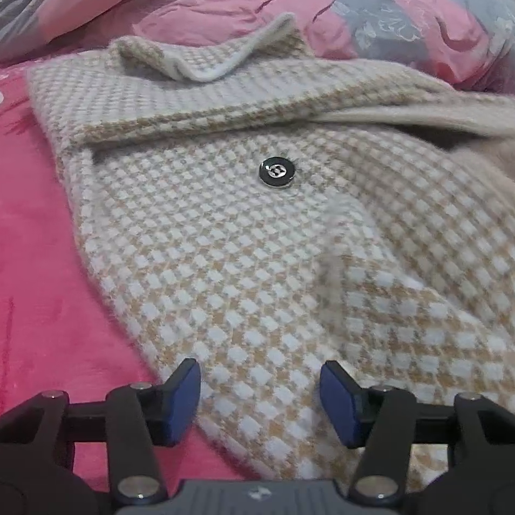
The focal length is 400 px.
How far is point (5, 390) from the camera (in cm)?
15.3
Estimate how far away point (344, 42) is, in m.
0.57
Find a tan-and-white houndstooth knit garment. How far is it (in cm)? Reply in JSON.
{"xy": [406, 309], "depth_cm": 15.7}
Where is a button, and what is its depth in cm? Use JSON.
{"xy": [277, 173], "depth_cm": 28.7}
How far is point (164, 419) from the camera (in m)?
0.10
